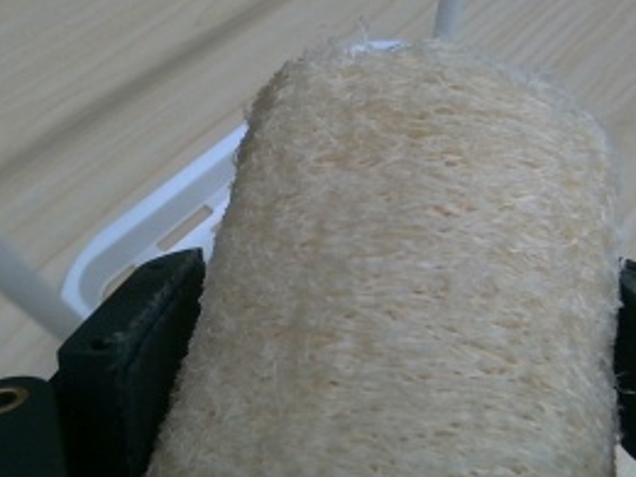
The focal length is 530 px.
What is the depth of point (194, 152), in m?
0.200
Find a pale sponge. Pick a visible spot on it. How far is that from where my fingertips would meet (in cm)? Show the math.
Where the fingertips would meet: at (385, 285), depth ≈ 11.4 cm
Pale sponge: at (392, 414), depth ≈ 5.5 cm
Ahead = object depth - fingertip depth = 5.5 - 11.4 = -5.9 cm
Right of the fingertips ≈ -0.4 cm
Down from the fingertips ≈ 1.0 cm
Straight-line distance = √(ahead² + right² + down²) = √((-5.9)² + (-0.4)² + 1.0²) = 6.0 cm
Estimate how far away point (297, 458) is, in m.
0.054
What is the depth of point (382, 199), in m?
0.064
